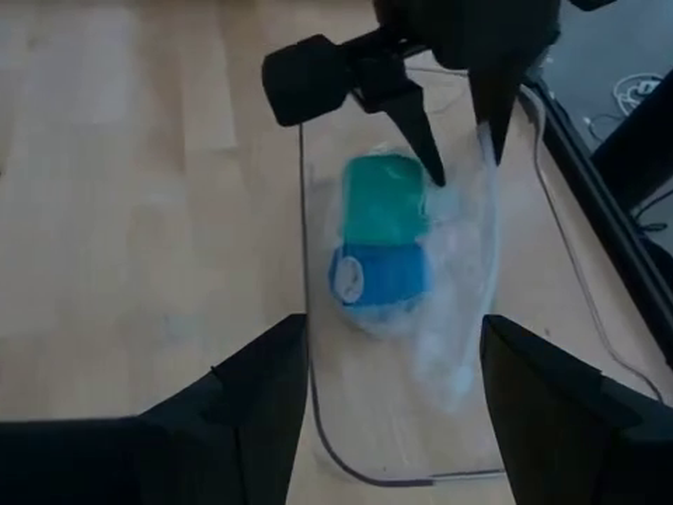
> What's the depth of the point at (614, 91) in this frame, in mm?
1871 millimetres
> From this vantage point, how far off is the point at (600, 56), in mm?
1989 millimetres
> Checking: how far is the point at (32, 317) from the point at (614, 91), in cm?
219.9 centimetres
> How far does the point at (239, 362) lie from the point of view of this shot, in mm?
78 millimetres
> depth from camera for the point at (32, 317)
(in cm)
29.5 centimetres
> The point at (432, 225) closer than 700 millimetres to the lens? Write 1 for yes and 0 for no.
1
